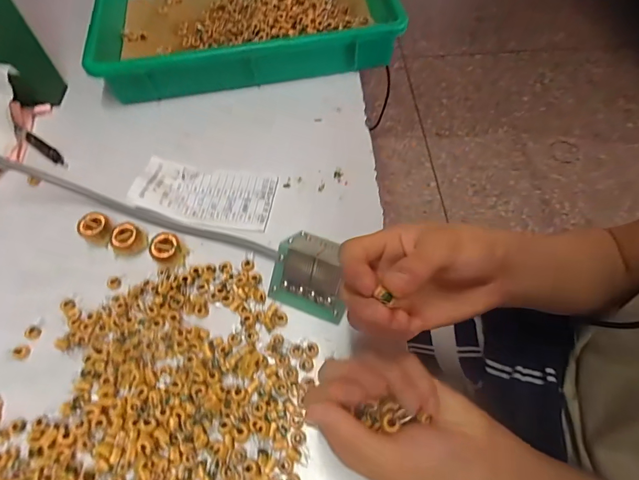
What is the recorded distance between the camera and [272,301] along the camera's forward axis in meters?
0.344

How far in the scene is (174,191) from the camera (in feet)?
1.321

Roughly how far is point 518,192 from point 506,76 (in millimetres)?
607

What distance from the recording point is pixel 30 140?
435 mm

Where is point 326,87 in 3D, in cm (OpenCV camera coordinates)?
(0.9, -19.0, 48.7)

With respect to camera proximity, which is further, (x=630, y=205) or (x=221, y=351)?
(x=630, y=205)

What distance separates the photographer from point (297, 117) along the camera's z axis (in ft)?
1.528

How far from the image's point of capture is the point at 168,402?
289mm

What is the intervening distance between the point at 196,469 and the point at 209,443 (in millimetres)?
19

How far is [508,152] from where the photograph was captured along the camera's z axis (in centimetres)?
138.5

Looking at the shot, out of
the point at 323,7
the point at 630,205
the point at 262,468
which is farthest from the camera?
the point at 630,205

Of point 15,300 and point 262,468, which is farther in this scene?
point 15,300

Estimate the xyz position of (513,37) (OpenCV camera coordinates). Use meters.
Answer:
(0.826, -0.862, 1.668)

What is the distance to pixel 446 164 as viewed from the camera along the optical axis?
136.2 cm

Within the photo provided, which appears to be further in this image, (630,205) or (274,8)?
(630,205)

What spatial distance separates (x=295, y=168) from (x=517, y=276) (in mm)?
240

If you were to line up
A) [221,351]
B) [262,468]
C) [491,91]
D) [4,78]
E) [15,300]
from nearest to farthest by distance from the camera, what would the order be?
[262,468], [221,351], [15,300], [4,78], [491,91]

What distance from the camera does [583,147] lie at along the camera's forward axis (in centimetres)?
139.8

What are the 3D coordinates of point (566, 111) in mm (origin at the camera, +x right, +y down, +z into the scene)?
(948, -492, 1496)

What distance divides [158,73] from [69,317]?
0.281m

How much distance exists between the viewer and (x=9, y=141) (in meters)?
0.439

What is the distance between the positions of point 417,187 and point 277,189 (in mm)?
982

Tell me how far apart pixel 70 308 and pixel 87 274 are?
39 millimetres
